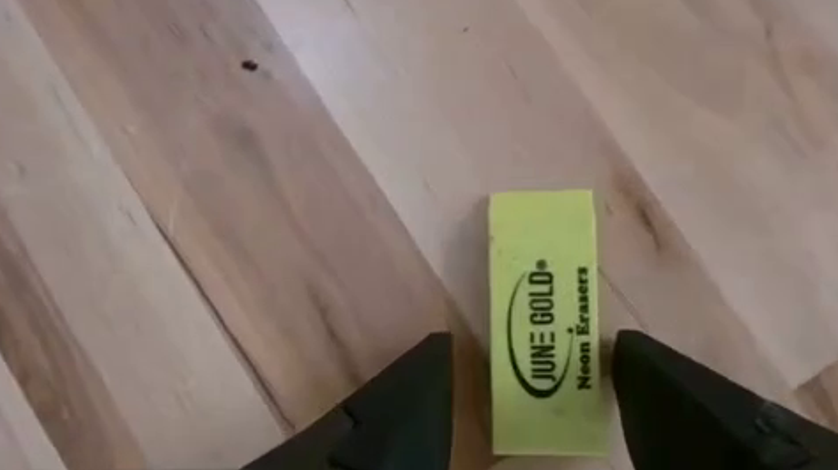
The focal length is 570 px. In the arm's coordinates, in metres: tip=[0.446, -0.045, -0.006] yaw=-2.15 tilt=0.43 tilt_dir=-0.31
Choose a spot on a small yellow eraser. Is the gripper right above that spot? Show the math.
Small yellow eraser: pixel (545, 325)
Going straight down, the gripper lands at: (545, 355)
Gap right in the picture ≈ 0.001 m
Gap up in the picture ≈ 0.006 m
Picture right, in the arm's axes = (cos(yaw), sin(yaw)) = (cos(-2.15), sin(-2.15)) = (-0.547, -0.837)
Picture up, in the arm's axes = (-sin(yaw), cos(yaw)) = (0.837, -0.547)
Move = gap right × picture right + gap up × picture up = 0.001 × (-0.547, -0.837) + 0.006 × (0.837, -0.547) = (0.004, -0.004) m
Goal = tip + move = (0.446, -0.045) + (0.004, -0.004) = (0.450, -0.049) m
Length of the move = √(0.004² + (-0.004)²) = 0.006 m
Lined up (within 0.02 m)? 0.006 < 0.02, so yes
